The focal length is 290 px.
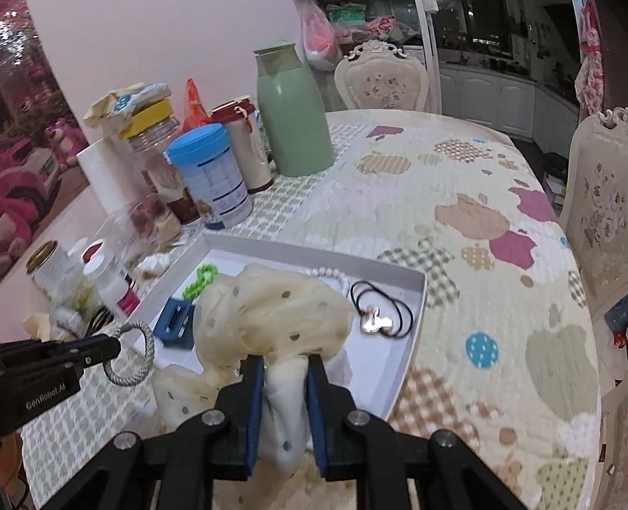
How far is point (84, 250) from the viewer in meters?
0.380

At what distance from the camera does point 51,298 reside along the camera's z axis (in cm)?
34.4

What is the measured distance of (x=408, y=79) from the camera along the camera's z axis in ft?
3.996

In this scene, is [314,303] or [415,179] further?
[415,179]

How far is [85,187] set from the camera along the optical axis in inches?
17.27

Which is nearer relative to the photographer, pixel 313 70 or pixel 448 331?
pixel 448 331

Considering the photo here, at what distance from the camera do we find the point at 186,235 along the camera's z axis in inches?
19.89

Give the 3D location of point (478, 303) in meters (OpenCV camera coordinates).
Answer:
(0.193, 0.050, 0.293)

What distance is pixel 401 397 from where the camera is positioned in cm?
23.4

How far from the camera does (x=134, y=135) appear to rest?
424 millimetres

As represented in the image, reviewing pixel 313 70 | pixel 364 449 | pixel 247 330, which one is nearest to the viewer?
pixel 364 449

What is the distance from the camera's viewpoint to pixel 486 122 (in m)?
2.485

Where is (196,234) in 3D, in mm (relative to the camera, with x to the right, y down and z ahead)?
(-216, -41, 501)

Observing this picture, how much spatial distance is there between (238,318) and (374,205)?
38.9 centimetres

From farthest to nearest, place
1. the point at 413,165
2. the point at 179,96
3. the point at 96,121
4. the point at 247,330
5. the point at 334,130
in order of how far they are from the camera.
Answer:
the point at 334,130 → the point at 179,96 → the point at 413,165 → the point at 96,121 → the point at 247,330

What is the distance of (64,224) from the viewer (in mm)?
403

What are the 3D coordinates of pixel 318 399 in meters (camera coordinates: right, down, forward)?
(0.002, 0.046, 0.084)

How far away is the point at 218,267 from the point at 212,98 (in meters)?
0.606

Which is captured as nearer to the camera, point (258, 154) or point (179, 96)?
point (258, 154)

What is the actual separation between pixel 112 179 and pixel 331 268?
1.446 ft

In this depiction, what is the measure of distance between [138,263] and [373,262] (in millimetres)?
404

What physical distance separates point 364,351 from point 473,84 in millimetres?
3221

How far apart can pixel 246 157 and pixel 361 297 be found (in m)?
0.339
